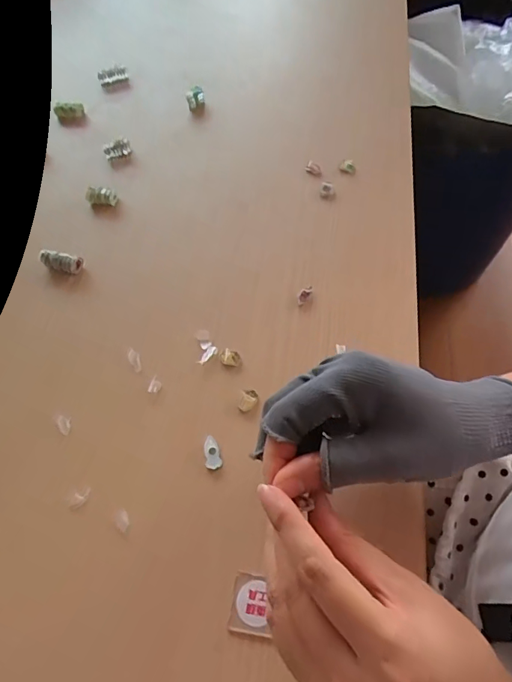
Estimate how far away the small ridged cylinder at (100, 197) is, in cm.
45.1
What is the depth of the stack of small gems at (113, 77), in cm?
56.2
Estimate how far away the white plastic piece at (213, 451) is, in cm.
31.2
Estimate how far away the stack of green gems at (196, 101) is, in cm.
52.0
